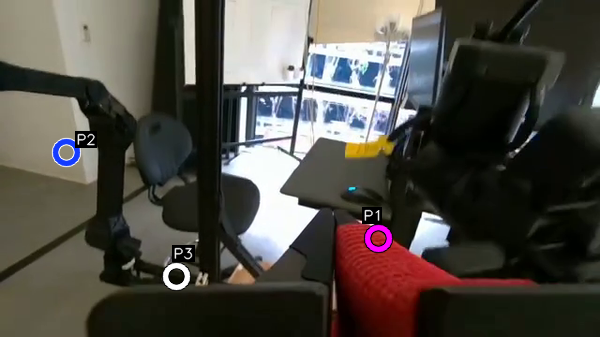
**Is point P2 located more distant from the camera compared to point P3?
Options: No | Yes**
Yes

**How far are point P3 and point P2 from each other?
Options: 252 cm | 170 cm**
252 cm

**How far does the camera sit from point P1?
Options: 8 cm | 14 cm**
8 cm

